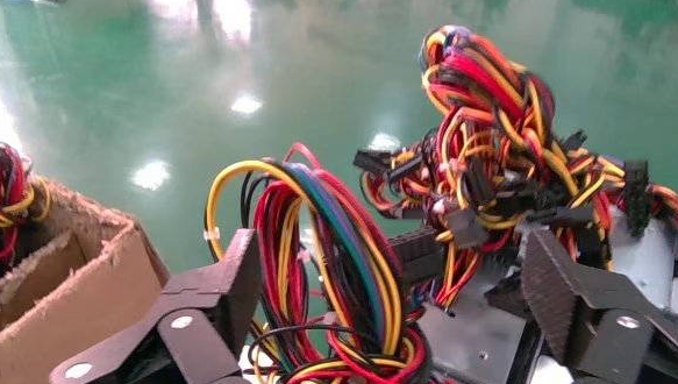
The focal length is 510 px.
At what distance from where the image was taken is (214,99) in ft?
7.969

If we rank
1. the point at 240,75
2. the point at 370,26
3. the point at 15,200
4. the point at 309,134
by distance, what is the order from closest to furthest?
the point at 15,200
the point at 309,134
the point at 240,75
the point at 370,26

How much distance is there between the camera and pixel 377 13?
136.00 inches

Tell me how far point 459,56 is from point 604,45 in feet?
12.081

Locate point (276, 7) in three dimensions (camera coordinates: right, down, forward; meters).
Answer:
(-0.406, -1.200, 3.409)

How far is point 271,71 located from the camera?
8.832ft

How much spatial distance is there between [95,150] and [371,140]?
112.8 centimetres

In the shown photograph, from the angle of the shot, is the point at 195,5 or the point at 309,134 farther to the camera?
the point at 195,5

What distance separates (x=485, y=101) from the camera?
23.5 centimetres

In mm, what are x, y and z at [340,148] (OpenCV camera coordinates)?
(7, -183, 2179)

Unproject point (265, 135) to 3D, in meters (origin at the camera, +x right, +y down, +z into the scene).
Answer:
(-0.313, -0.240, 2.218)

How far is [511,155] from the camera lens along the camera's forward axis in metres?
0.233

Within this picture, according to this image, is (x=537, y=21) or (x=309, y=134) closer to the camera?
(x=309, y=134)

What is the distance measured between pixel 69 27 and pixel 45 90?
0.757 metres

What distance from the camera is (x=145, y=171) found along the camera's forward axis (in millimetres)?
1979

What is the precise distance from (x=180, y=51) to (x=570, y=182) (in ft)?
9.352

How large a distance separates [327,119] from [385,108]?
0.304 m

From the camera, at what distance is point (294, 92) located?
2530 millimetres

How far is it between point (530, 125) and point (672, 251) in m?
0.146

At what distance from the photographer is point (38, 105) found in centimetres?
232.9

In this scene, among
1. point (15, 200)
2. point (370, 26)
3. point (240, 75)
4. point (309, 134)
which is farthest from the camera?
point (370, 26)

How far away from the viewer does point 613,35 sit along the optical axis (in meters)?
3.495

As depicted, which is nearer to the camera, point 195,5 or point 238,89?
point 238,89
